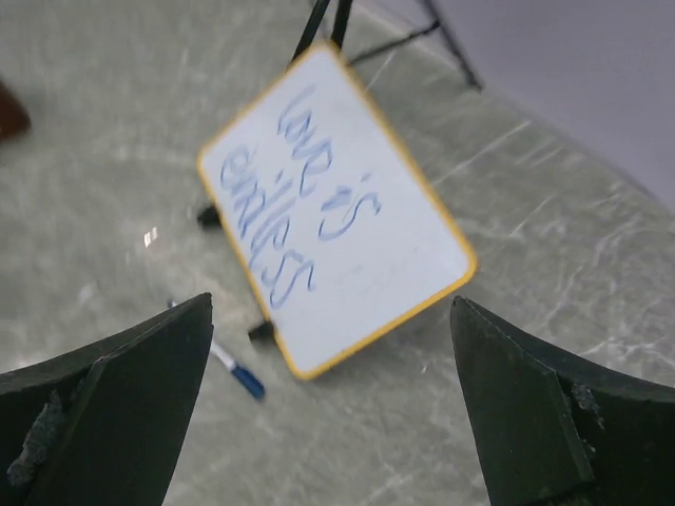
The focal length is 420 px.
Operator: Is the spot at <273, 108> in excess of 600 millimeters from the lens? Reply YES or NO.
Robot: NO
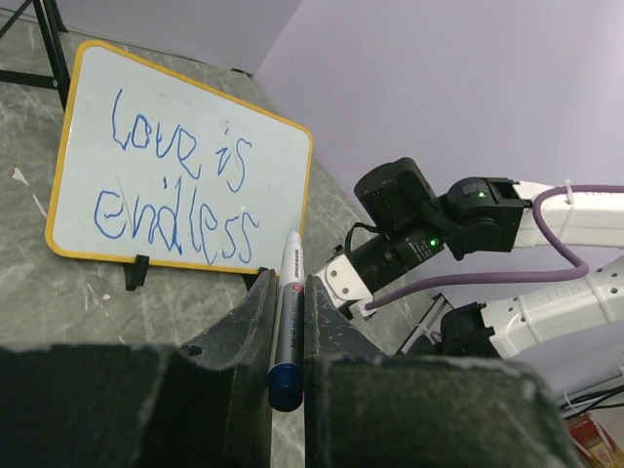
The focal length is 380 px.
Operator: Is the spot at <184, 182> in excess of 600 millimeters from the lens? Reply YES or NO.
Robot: NO
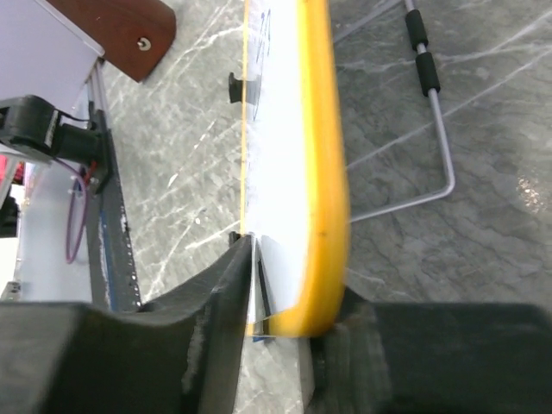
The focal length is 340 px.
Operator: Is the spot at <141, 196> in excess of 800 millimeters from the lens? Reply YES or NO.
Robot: NO
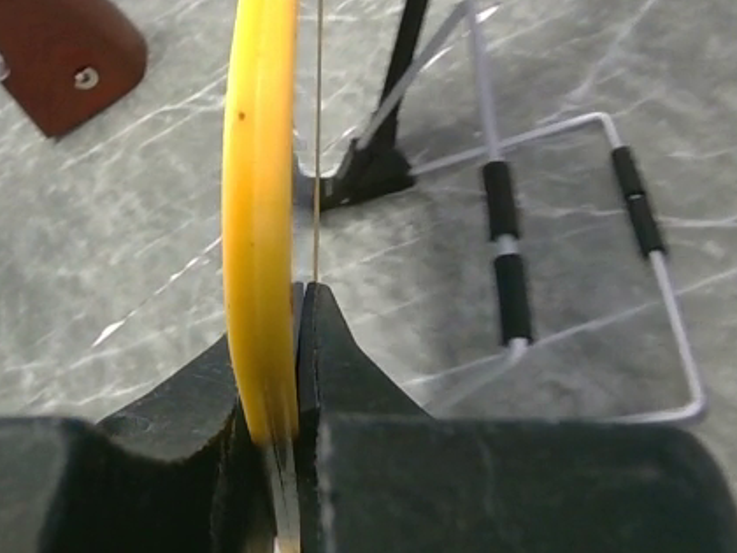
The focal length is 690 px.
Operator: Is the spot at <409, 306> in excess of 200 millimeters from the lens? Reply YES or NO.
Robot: YES
